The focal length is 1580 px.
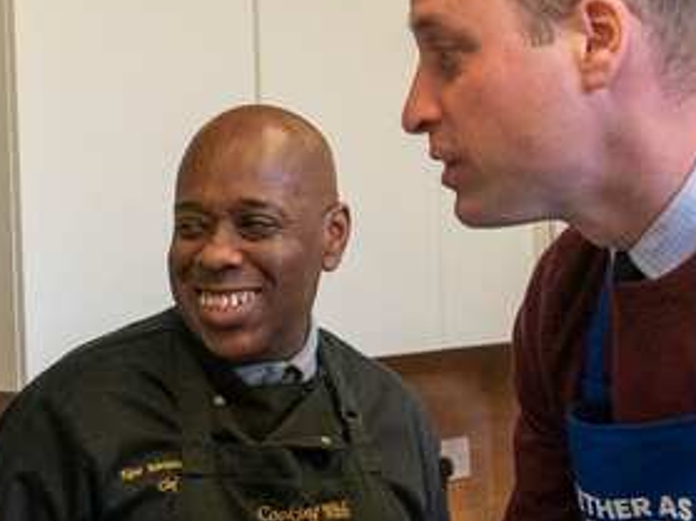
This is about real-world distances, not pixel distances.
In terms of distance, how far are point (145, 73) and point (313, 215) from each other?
2.30ft

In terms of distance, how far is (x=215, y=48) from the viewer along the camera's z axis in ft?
8.66

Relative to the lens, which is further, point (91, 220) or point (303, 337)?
point (91, 220)

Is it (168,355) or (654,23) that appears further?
(168,355)

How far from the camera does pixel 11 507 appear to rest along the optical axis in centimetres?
168

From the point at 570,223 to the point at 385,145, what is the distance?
1768mm

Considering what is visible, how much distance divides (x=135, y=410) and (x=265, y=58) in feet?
3.60

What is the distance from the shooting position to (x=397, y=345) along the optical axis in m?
3.06

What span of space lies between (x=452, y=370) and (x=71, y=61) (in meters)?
1.66

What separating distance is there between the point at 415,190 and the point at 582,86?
6.31 ft

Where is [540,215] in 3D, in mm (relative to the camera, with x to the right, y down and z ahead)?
(146, -34, 1260)

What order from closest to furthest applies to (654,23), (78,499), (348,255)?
(654,23) < (78,499) < (348,255)

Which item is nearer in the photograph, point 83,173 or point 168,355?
point 168,355

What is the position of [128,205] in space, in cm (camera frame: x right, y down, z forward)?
(-34, -9, 248)

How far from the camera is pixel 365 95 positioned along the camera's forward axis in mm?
2985

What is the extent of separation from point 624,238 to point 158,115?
1.38 metres

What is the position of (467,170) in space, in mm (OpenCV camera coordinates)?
(91, -69, 1272)

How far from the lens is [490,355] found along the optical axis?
3905 mm

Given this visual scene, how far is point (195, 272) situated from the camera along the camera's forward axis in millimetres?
1859

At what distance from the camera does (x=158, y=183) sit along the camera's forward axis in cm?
253

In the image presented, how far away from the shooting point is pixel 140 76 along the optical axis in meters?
2.50

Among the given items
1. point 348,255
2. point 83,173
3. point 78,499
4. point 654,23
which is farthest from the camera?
point 348,255

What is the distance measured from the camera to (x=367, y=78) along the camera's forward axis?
299 cm
